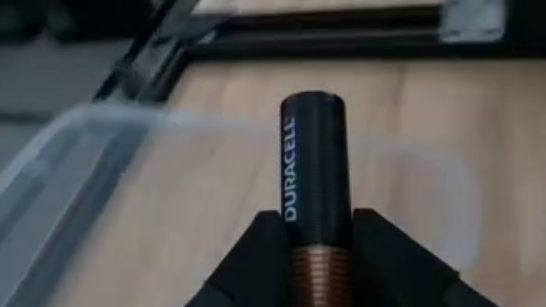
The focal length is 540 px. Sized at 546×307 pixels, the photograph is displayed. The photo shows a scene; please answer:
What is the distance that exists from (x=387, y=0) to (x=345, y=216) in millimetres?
551

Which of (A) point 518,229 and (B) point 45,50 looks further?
(B) point 45,50

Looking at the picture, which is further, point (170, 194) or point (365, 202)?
point (170, 194)

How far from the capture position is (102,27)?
241.2 centimetres

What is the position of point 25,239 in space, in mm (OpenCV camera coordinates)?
(-152, 53, 324)

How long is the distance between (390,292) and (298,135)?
0.044 metres

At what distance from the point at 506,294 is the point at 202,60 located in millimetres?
402

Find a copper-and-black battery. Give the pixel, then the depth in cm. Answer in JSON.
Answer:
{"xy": [313, 211], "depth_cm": 10.0}

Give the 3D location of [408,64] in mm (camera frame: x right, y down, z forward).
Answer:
(133, -88, 536)

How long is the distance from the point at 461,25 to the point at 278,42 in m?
0.185

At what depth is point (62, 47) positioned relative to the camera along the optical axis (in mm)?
2484

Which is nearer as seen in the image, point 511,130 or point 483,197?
point 483,197

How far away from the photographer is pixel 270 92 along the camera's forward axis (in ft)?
1.813

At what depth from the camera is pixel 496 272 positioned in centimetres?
36.5

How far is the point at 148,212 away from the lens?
46.9cm

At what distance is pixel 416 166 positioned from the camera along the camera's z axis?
445 mm

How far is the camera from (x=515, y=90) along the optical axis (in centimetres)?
48.1

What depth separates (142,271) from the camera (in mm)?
424
